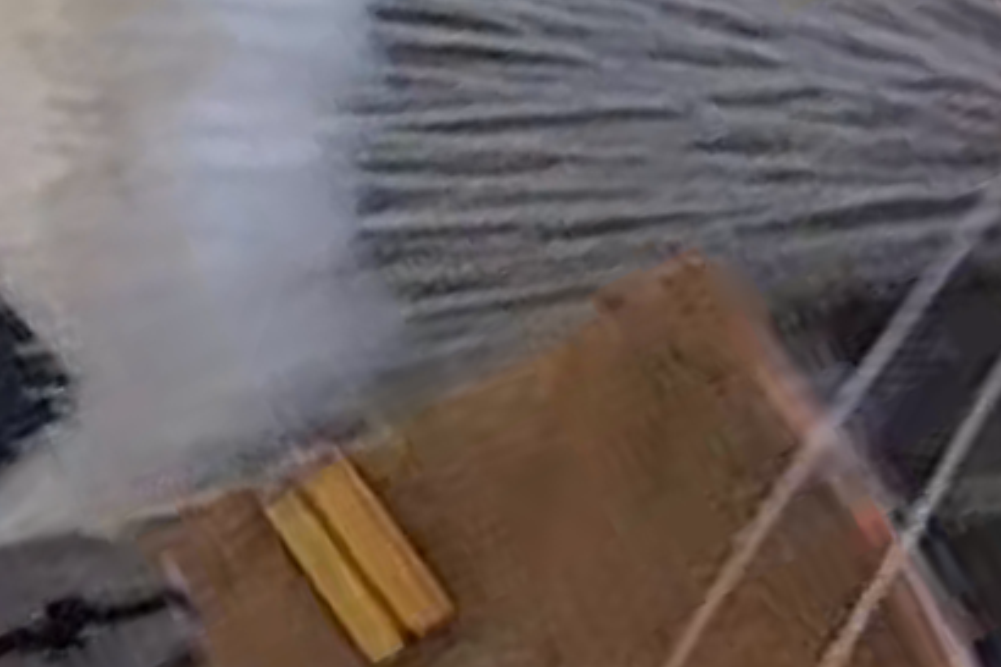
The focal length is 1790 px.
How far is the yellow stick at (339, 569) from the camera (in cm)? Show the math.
Edge pixels: (276, 496), (393, 658)
True size ≈ 4.7 cm
Size in the image = √((393 - 276)² + (658 - 496)²) = 200 px
Distance = focal length · true size / size in the image = 1790 · 4.7 / 200 = 42.1 cm
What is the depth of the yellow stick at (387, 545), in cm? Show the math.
Edge pixels: (318, 465), (440, 628)
True size ≈ 4.9 cm
Size in the image = √((440 - 318)² + (628 - 465)²) = 204 px
Distance = focal length · true size / size in the image = 1790 · 4.9 / 204 = 43.0 cm
